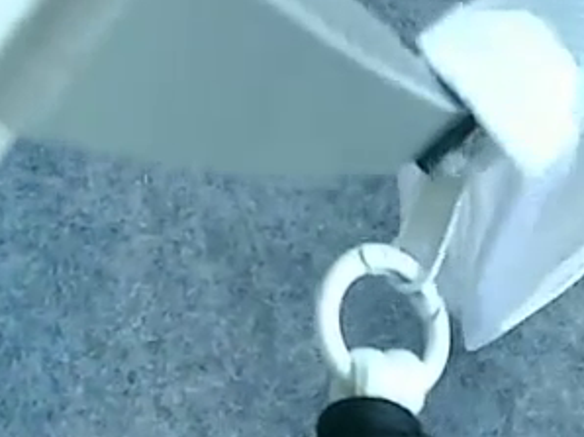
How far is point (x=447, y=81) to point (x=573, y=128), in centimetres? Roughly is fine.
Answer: 2 centimetres.
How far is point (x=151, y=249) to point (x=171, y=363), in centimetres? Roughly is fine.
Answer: 3 centimetres.
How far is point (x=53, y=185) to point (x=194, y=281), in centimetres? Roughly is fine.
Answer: 5 centimetres.
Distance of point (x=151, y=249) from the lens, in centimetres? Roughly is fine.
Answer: 25 centimetres.
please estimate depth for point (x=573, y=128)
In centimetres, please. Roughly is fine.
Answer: 13 centimetres.
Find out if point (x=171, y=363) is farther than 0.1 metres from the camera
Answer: Yes.
